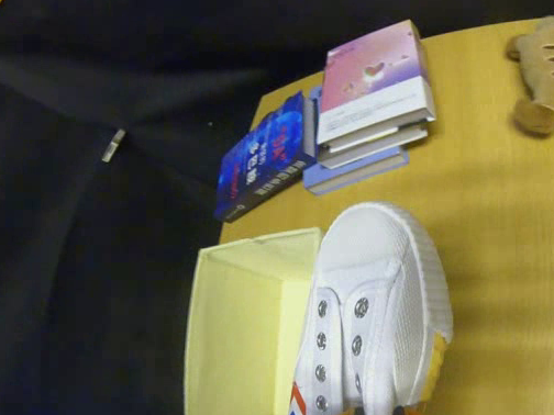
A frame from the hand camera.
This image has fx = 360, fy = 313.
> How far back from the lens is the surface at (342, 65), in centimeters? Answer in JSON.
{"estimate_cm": 55.8}
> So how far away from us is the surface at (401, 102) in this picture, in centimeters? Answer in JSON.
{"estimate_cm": 42.4}
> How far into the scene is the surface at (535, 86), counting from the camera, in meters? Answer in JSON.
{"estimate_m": 0.339}
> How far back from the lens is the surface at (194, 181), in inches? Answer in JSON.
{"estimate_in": 47.5}
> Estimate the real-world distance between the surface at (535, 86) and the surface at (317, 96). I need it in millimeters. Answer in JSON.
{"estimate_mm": 397}
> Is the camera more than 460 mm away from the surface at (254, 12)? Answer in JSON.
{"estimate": true}
